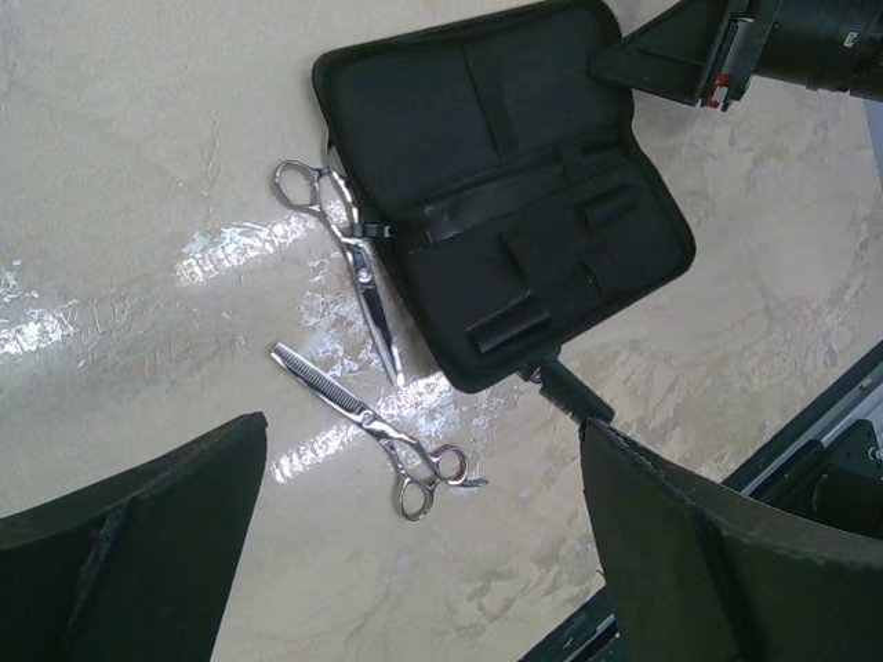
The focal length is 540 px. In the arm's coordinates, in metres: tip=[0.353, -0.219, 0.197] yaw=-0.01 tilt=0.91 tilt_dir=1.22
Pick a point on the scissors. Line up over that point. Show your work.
Scissors: at (326, 389)
Where the gripper would land: (307, 377)
Error right in the image ≈ 0.011 m
Error up in the image ≈ -0.008 m
Image right, in the arm's axes = (cos(yaw), sin(yaw)) = (cos(-0.01), sin(-0.01)) = (1.000, -0.010)
Image up, in the arm's axes = (-sin(yaw), cos(yaw)) = (0.010, 1.000)
Move = error right × image right + error up × image up = 0.011 × (1.000, -0.010) + (-0.008) × (0.010, 1.000) = (0.011, -0.008) m
New position = tip + move = (0.353, -0.219) + (0.011, -0.008) = (0.364, -0.227) m
Distance to move = √(0.011² + (-0.008)²) = 0.014 m
Already lined up (within 0.02 m)? 0.014 < 0.02, so yes
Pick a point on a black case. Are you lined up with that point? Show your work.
Black case: at (534, 221)
Where the gripper would land: (307, 377)
Error right in the image ≈ 0.147 m
Error up in the image ≈ 0.101 m
Image right, in the arm's axes = (cos(yaw), sin(yaw)) = (cos(-0.01), sin(-0.01)) = (1.000, -0.010)
Image up, in the arm's axes = (-sin(yaw), cos(yaw)) = (0.010, 1.000)
Move = error right × image right + error up × image up = 0.147 × (1.000, -0.010) + 0.101 × (0.010, 1.000) = (0.148, 0.100) m
New position = tip + move = (0.353, -0.219) + (0.148, 0.100) = (0.501, -0.119) m
Distance to move = √(0.148² + 0.100²) = 0.179 m
Lined up (within 0.02 m)? 0.179 ≥ 0.02, so no
